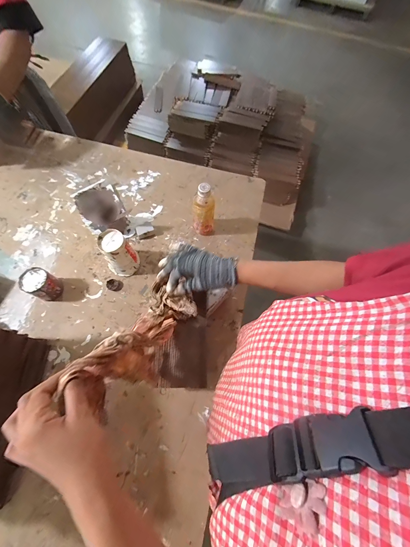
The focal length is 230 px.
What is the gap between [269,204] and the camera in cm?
168.0

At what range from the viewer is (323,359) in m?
0.204

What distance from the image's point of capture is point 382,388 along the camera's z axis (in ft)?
0.538

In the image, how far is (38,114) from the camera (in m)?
0.916

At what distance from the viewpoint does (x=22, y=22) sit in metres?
0.714

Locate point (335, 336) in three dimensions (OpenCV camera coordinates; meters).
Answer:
(0.118, 0.057, 0.206)

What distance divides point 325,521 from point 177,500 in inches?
17.24

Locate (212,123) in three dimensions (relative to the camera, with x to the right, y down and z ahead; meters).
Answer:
(0.055, -1.056, 1.606)

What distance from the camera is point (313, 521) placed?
0.466ft

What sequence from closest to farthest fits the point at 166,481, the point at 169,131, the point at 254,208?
the point at 166,481, the point at 254,208, the point at 169,131

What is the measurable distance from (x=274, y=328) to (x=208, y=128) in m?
1.766

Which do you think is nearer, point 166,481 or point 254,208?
point 166,481

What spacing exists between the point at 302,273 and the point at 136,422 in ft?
1.536

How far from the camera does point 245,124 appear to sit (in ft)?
5.172

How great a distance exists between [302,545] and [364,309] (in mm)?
175

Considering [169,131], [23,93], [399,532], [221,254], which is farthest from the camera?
[169,131]

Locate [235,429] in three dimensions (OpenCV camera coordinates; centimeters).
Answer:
(3.2, 16.6, 24.1)

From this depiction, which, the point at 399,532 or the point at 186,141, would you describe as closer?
the point at 399,532

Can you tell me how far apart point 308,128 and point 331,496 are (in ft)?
8.325

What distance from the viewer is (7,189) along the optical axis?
73.6 centimetres

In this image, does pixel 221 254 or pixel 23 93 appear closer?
pixel 221 254

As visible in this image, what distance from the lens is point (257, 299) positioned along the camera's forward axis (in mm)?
610

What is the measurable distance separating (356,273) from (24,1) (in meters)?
1.189
